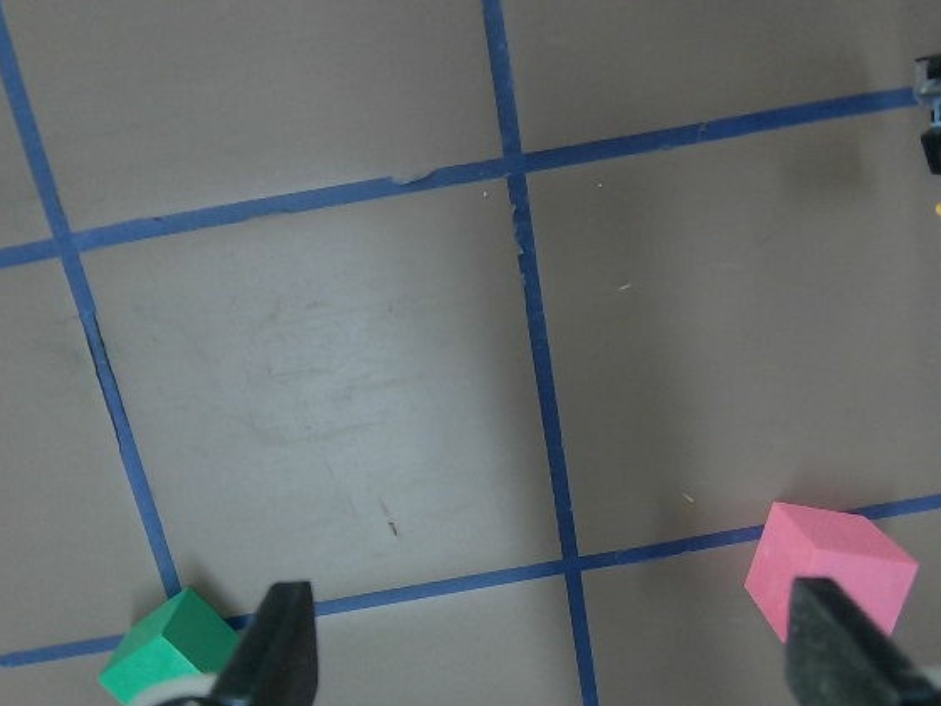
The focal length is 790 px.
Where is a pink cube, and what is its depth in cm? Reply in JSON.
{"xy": [807, 542], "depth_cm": 43.0}
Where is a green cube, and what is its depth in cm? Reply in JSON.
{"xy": [183, 639], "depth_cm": 43.9}
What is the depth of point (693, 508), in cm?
47.5
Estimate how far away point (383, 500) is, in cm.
46.4
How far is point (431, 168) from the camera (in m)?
0.409
